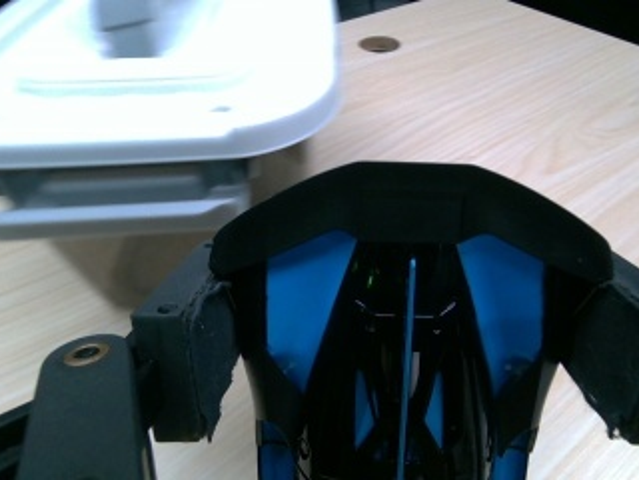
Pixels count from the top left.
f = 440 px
The camera is separated from the point at (228, 455) by 20.6 cm.
Looking through the camera, the point at (394, 29) is about 54.5 cm away.
The z-distance from the camera to the point at (584, 127) is 37.4 cm.
